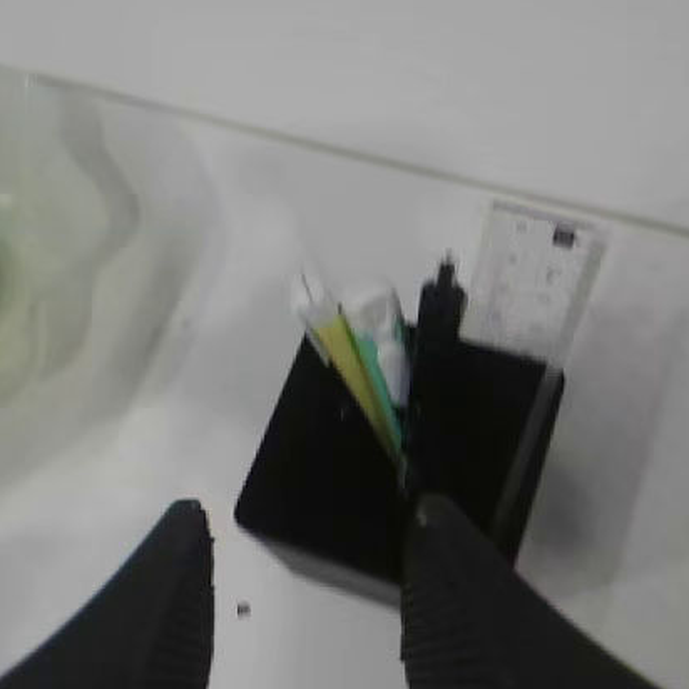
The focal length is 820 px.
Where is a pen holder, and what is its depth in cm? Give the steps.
Location: (326, 497)
Opposite edges: (268, 425), (530, 499)
Size in the image = √((530 − 268)² + (499 − 425)²) = 272 px
Actual size ≈ 7.4 cm
Distance = focal length × actual size ÷ size in the image = 820 × 7.4 ÷ 272 = 22.3 cm
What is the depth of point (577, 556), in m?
0.303
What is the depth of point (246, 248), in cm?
37.4
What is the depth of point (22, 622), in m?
0.322
